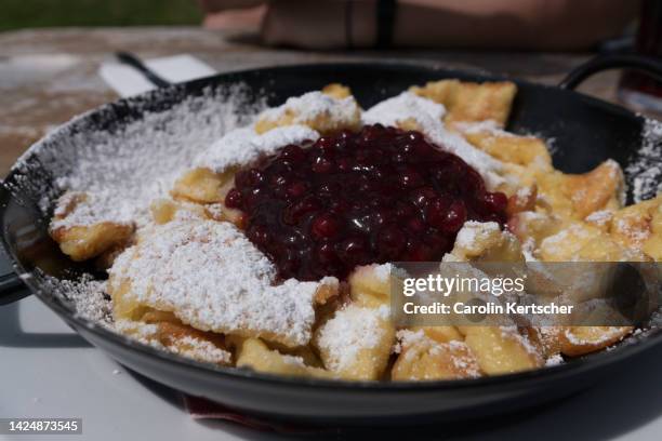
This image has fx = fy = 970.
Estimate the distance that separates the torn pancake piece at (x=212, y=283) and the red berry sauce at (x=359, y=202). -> Approximately 3 inches.
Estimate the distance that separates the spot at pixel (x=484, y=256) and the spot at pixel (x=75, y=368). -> Approximately 6 inches.
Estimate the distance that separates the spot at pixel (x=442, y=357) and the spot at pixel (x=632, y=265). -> Approximately 4 inches.
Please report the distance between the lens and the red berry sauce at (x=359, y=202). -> Estimated at 15 inches.
